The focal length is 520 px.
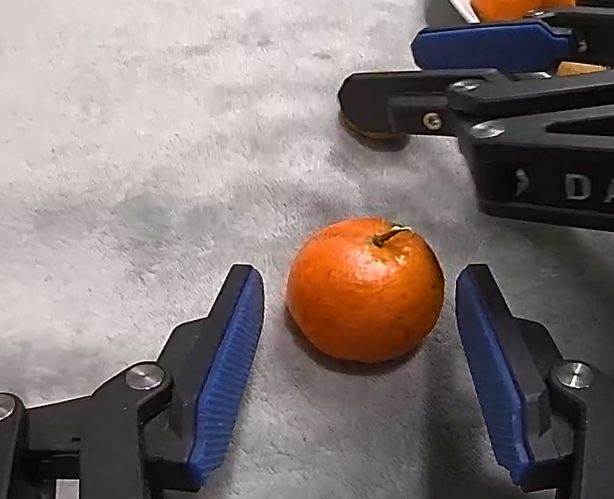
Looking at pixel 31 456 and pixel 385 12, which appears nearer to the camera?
pixel 31 456

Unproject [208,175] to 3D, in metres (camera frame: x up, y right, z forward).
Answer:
(0.024, -0.033, 0.169)

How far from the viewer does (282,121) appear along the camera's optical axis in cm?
18.8

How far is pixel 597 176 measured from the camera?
0.268 ft

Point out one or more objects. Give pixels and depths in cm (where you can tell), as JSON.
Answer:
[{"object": "brown fruit", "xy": [371, 133]}, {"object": "small mandarin", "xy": [364, 290], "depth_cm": 12.2}]

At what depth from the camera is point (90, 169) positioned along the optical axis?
160mm

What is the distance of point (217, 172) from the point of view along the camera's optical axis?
0.558 feet

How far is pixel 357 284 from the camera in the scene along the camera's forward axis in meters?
0.123

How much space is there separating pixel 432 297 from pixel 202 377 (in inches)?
2.51

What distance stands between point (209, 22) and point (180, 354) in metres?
0.166

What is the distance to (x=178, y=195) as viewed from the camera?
0.532 feet

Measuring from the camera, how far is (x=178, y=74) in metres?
0.191

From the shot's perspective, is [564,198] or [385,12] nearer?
[564,198]

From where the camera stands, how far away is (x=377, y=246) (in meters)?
0.126

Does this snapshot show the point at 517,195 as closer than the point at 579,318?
Yes

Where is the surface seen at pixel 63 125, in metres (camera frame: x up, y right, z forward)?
(0.040, -0.088, 0.166)

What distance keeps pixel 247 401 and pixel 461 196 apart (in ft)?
0.354

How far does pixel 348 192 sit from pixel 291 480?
9.8cm
